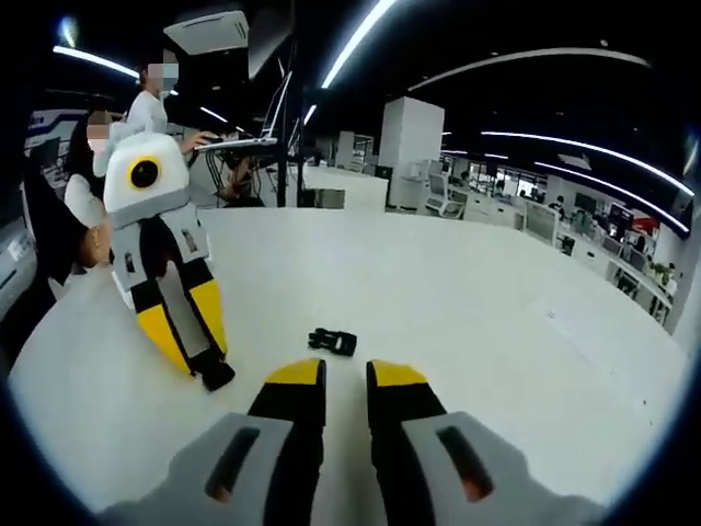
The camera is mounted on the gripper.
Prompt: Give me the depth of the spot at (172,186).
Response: It's about 13.2 centimeters away.

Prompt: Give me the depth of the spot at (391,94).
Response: It's about 382.8 centimeters away.

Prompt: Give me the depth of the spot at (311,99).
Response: It's about 423.1 centimeters away.

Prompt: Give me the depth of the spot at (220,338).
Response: It's about 12.4 centimeters away.

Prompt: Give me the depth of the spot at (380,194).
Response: It's about 205.7 centimeters away.

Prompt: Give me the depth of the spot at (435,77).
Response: It's about 271.8 centimeters away.

